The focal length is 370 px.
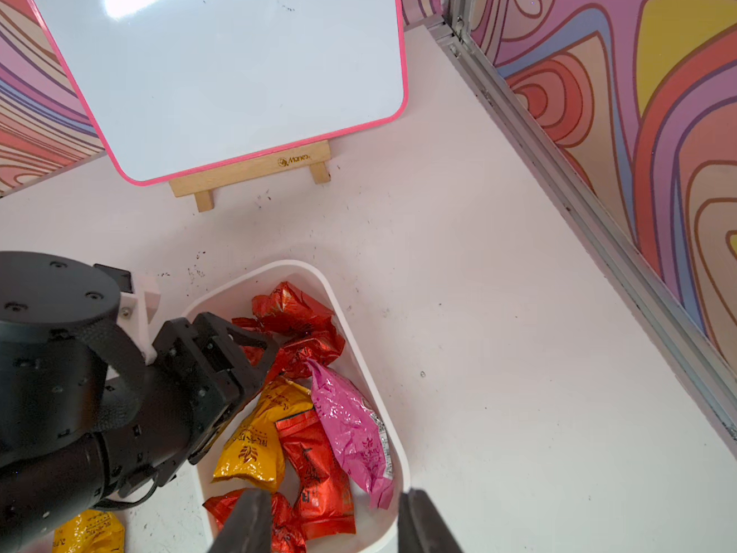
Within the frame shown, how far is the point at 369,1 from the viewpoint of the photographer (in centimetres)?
40.0

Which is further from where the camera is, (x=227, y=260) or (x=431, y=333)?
(x=227, y=260)

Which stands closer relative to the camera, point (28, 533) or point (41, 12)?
point (28, 533)

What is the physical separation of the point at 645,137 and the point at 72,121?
0.72 meters

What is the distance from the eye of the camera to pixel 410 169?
49.2 centimetres

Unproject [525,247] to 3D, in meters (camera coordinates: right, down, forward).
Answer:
(0.173, -0.029, 0.433)

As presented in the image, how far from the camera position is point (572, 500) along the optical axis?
32.5 centimetres

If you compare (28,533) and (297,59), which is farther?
(297,59)

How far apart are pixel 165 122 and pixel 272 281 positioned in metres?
0.21

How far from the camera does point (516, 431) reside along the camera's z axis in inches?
13.80

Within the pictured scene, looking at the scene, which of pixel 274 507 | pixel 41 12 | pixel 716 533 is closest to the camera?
pixel 274 507

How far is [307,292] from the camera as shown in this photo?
14.86 inches

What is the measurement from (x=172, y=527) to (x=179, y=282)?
9.72 inches

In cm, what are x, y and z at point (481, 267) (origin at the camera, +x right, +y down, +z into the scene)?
(12.4, -0.8, 42.6)

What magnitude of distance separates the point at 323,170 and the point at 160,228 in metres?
0.23

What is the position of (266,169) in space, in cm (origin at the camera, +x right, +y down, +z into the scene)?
(-12.2, -11.7, 44.3)

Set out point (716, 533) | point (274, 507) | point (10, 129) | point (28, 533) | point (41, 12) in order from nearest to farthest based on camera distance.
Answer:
point (28, 533) → point (274, 507) → point (716, 533) → point (41, 12) → point (10, 129)

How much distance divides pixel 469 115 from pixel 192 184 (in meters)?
0.37

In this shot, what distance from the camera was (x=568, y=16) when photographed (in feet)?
1.36

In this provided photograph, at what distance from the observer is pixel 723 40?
0.30 m

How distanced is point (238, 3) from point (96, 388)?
14.76 inches

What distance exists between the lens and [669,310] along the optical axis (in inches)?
15.98

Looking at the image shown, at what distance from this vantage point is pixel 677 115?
1.130 feet
